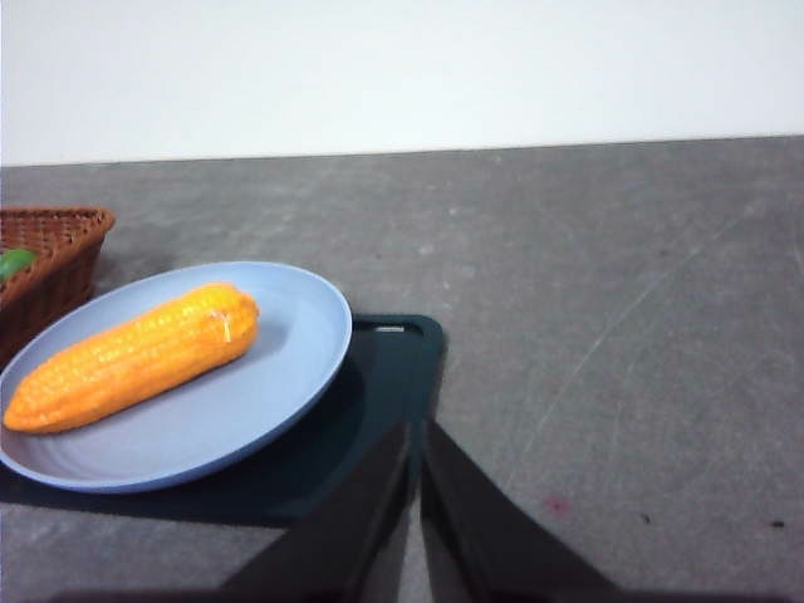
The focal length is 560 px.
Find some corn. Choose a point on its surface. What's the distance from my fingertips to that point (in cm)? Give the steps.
Where the fingertips would meet: at (416, 435), depth ≈ 12.3 cm
Corn: at (194, 333), depth ≈ 31.7 cm
Ahead = object depth − fingertip depth = 31.7 − 12.3 = 19.4 cm
Right of the fingertips ≈ -12.3 cm
Down from the fingertips ≈ -1.1 cm
Straight-line distance = √(ahead² + right² + down²) = √(19.4² + (-12.3)² + (-1.1)²) = 23.0 cm
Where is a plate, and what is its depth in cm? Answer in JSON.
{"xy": [194, 430], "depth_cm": 30.3}
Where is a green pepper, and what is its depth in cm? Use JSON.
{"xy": [15, 260], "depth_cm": 37.4}
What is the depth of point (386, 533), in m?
0.086
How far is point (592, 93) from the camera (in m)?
0.639
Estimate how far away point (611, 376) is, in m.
0.321
